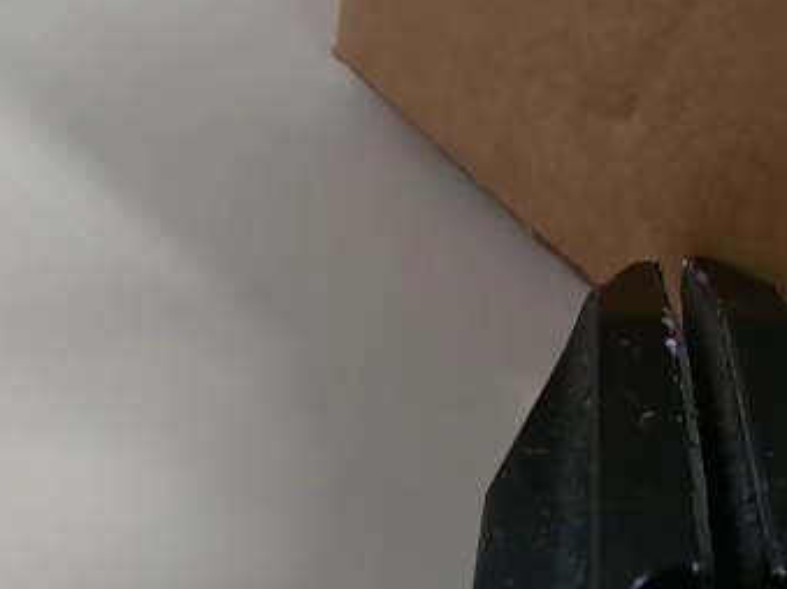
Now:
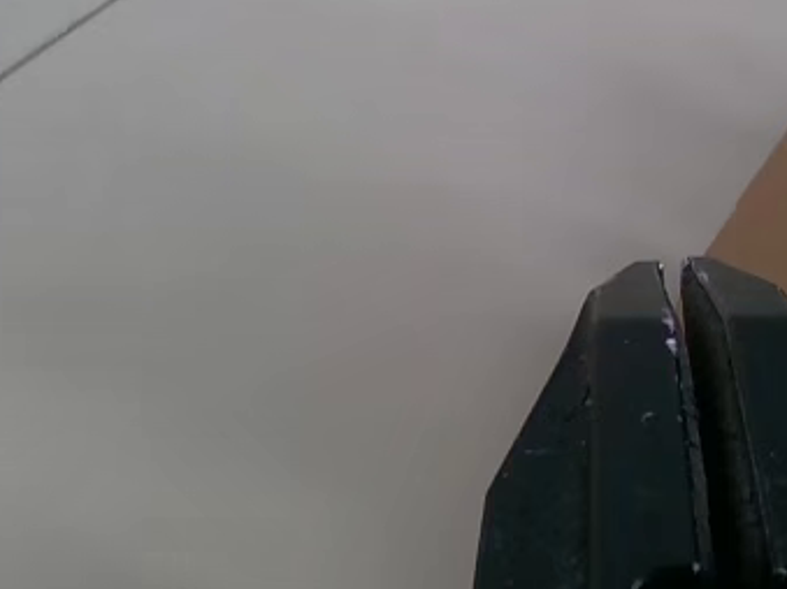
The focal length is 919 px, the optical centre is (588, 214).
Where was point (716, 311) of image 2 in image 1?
on the gripper
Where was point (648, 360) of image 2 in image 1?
on the gripper
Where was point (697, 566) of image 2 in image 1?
on the gripper
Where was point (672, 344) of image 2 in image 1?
on the gripper
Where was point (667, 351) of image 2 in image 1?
on the gripper
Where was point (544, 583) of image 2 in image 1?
on the gripper
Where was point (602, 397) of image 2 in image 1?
on the gripper
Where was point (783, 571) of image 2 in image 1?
on the gripper
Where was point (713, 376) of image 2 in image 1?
on the gripper
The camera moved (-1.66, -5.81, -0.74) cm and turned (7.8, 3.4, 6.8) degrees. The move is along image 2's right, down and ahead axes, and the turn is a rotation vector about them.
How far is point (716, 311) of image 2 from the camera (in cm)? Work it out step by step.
Match in image 1: it moves with the camera, so can't triangulate
Depth ≈ 7.9 cm
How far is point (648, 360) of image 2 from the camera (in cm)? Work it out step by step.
Match in image 1: it moves with the camera, so can't triangulate
Depth ≈ 7.3 cm
